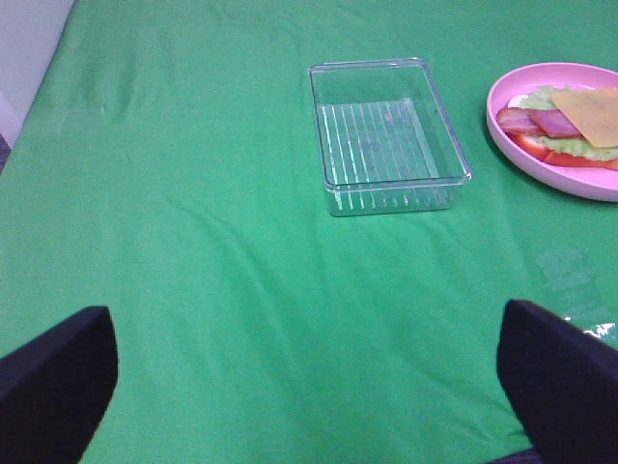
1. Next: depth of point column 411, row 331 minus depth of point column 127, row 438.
~5.1 cm
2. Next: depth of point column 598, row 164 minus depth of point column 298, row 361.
~11.8 cm
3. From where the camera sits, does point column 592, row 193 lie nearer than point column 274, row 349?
no
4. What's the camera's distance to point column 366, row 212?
~46.3 cm
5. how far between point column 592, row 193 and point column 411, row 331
~22.9 cm
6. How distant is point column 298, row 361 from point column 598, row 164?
~36.2 cm
